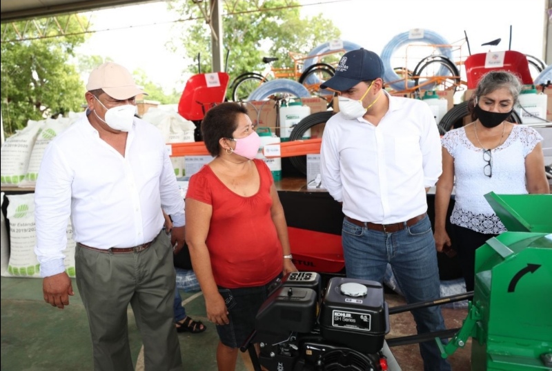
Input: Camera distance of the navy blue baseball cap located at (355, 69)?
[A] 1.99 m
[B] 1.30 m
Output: [A]
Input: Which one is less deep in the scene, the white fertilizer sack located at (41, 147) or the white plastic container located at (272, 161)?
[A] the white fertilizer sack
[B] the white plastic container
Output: [B]
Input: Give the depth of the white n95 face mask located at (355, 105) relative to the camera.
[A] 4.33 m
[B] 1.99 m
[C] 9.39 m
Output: [B]
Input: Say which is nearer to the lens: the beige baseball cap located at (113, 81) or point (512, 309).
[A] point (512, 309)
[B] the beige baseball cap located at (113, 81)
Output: [A]
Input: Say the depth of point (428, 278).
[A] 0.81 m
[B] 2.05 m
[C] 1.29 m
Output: [B]
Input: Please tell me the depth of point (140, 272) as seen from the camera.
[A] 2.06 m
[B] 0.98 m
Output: [A]
